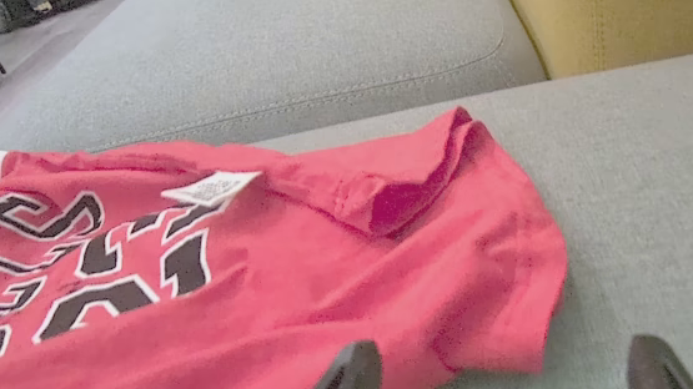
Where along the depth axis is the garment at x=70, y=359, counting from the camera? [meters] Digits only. 0.227
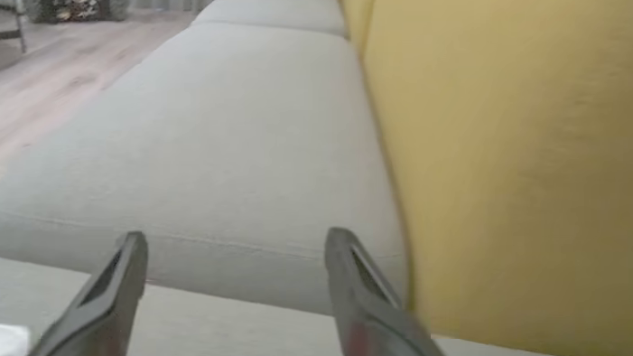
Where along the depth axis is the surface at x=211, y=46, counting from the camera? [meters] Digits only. 1.097
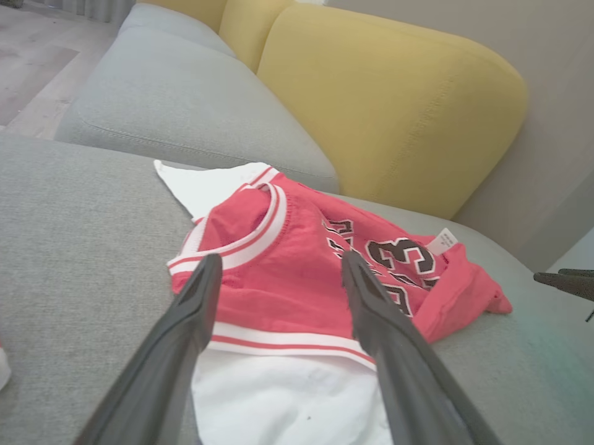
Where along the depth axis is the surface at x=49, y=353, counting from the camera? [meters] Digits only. 0.147
